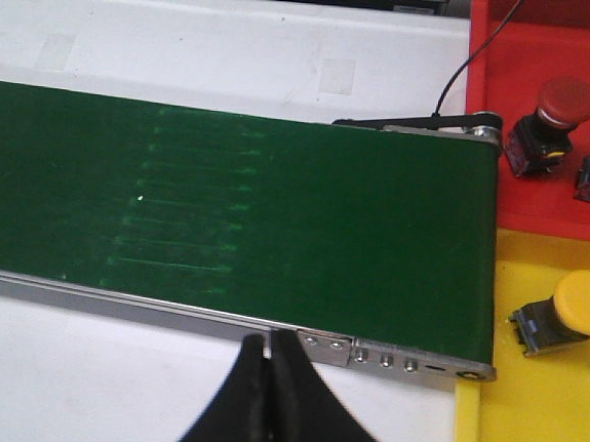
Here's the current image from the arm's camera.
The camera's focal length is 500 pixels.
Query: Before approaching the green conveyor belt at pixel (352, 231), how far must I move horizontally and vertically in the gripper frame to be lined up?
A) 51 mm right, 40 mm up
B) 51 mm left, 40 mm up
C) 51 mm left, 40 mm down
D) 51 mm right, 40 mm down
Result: D
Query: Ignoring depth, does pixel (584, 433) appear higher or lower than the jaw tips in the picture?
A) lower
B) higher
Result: A
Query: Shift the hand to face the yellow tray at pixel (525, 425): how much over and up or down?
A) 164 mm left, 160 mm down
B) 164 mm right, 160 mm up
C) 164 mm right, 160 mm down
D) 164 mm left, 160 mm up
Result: C
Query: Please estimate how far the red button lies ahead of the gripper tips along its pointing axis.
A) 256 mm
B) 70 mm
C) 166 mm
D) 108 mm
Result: A
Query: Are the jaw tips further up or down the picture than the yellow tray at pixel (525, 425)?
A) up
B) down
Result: A
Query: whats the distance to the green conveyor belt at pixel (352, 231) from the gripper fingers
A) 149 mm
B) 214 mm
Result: B
